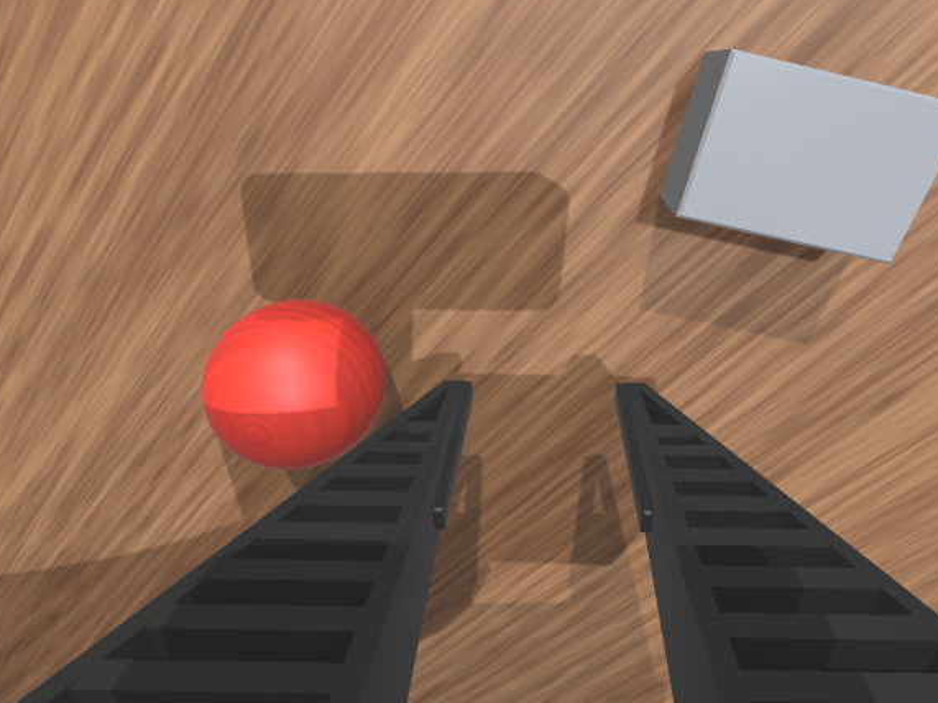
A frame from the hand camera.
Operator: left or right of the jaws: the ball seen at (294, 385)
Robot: That's left.
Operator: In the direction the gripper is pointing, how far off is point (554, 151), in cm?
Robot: 3.2cm along the approach axis.
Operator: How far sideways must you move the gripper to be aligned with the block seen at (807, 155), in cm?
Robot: About 4.9cm to the right, I think.
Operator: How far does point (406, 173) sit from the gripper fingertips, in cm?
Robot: 6.0cm in a straight line.
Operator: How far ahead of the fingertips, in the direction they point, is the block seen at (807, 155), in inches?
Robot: The block seen at (807, 155): 0.4in.
